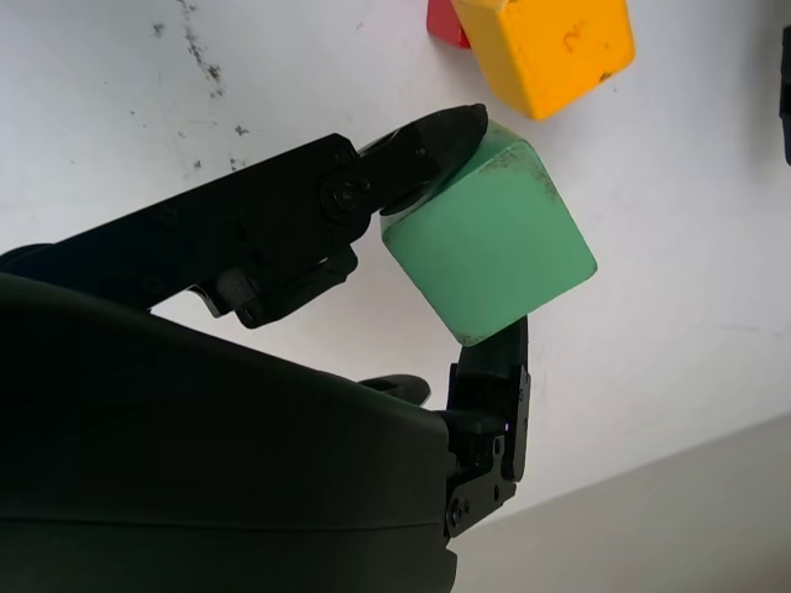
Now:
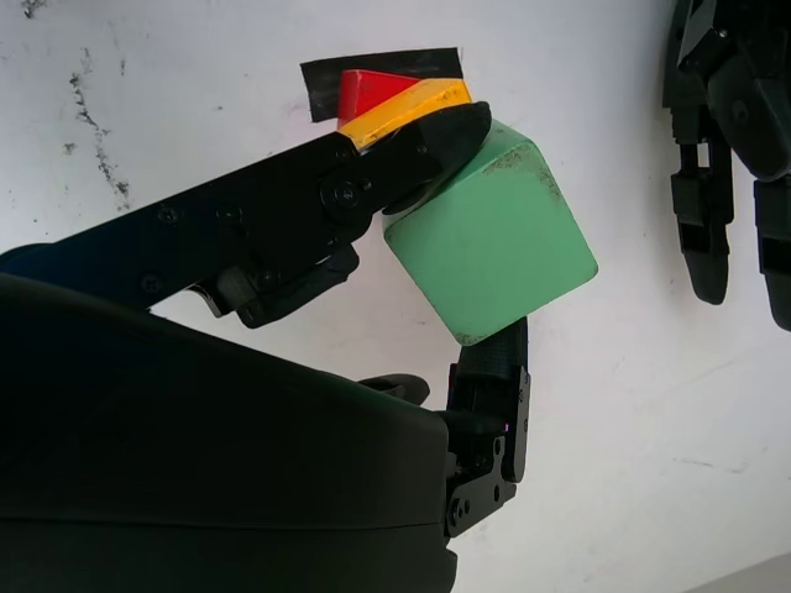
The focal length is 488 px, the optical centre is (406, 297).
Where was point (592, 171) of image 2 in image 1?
[690, 26]
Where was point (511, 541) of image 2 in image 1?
[567, 400]
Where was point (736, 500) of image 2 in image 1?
[774, 359]
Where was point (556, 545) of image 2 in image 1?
[606, 402]
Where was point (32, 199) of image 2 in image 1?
[128, 90]
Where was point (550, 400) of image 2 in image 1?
[616, 272]
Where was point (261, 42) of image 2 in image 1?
out of view
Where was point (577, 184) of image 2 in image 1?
[672, 43]
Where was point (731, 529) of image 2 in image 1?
[764, 384]
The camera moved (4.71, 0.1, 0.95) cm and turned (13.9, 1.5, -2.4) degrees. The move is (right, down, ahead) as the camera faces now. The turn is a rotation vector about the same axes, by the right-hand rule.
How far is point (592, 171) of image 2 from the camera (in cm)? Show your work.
In image 1: (690, 26)
Lens distortion: small
Without the rotation = (690, 26) rotated by (-13.9, -1.5, 2.4) degrees = (656, 178)
Parallax in x = 656 - 592 = 64 px
Pixels from centre = 656 - 406 = 250 px
Depth = (focal length · move right - pixels from centre · move ahead) / parallax = (488 · 4.71 - 250 · 0.95) / 64 = (2298.48 - 237.5) / 64 = 2060.98 / 64 = 32.2 cm
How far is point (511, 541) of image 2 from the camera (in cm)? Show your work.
In image 1: (567, 400)
Lens distortion: small
Without the rotation = (567, 400) rotated by (-13.9, -1.5, 2.4) degrees = (559, 539)
Parallax in x = 559 - 511 = 48 px
Pixels from centre = 559 - 406 = 153 px
Depth = (focal length · move right - pixels from centre · move ahead) / parallax = (488 · 4.71 - 153 · 0.95) / 48 = (2298.48 - 145.35) / 48 = 2153.13 / 48 = 44.9 cm
